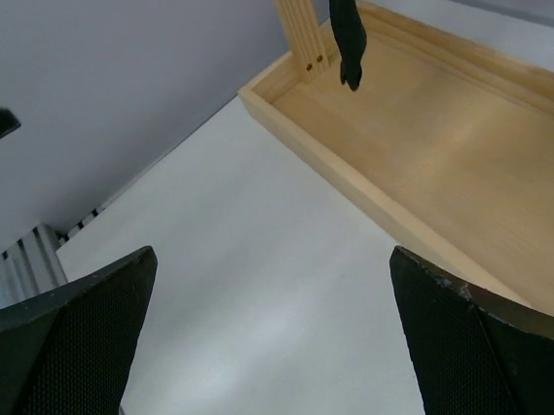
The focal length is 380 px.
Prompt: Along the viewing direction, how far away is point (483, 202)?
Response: 395 millimeters

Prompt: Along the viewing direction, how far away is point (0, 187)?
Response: 561 millimeters

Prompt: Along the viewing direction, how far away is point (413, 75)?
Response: 517 millimeters

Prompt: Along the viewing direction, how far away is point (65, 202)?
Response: 636 millimeters

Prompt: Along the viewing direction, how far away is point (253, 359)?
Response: 396 millimeters

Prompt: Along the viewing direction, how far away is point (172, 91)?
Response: 641 millimeters

